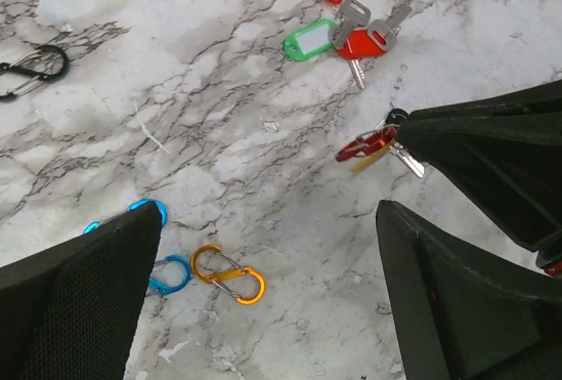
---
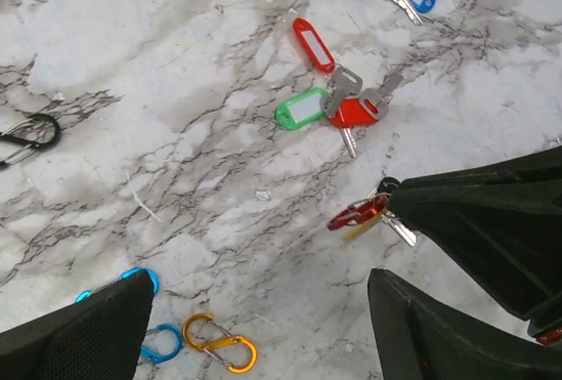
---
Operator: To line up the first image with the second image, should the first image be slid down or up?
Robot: Down.
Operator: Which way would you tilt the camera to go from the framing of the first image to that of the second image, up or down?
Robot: Up.
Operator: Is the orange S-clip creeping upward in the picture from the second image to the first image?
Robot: Yes.
